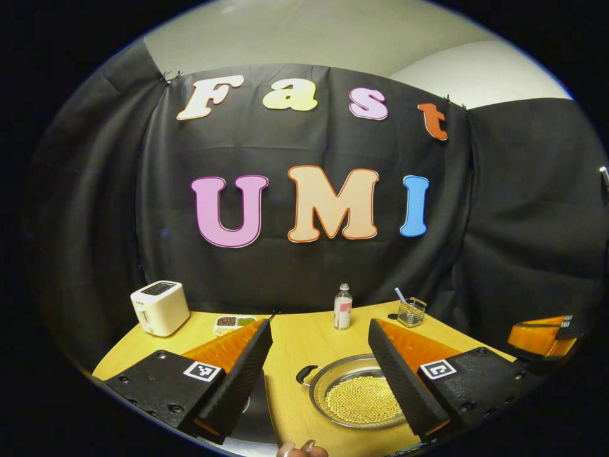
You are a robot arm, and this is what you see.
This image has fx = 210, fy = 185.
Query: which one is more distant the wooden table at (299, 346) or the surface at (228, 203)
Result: The surface at (228, 203), it's more distant.
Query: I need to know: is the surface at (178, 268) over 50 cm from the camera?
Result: Yes.
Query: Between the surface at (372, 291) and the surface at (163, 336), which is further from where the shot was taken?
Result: I'd go with the surface at (372, 291).
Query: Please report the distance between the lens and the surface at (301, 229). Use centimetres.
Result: 71.9 cm or so.
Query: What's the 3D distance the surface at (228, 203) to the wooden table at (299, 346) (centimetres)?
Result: Straight line: 59.5 cm.
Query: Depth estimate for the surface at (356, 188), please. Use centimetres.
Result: About 71.4 cm from the camera.
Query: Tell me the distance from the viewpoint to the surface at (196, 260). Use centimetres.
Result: Estimated at 71.5 cm.
